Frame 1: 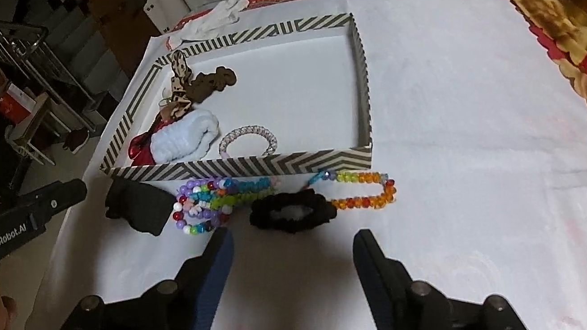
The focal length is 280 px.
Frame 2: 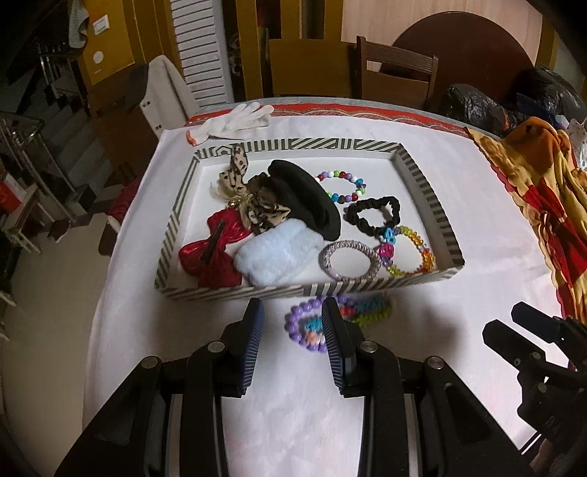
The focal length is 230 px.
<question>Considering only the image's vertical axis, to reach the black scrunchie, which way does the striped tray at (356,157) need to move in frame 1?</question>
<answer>Down</answer>
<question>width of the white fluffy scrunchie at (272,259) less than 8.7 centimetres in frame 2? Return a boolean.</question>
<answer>True</answer>
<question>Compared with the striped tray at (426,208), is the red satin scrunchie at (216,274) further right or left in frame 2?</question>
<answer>Left</answer>
